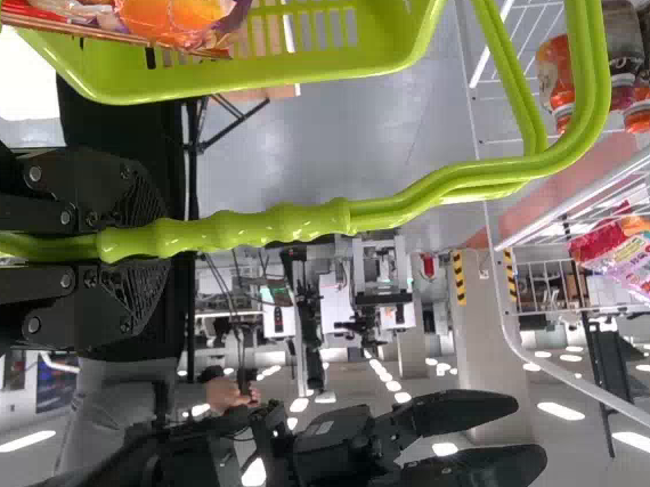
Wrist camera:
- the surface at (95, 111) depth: 1.18 meters
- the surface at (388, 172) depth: 3.11 meters
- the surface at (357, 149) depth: 2.68 meters
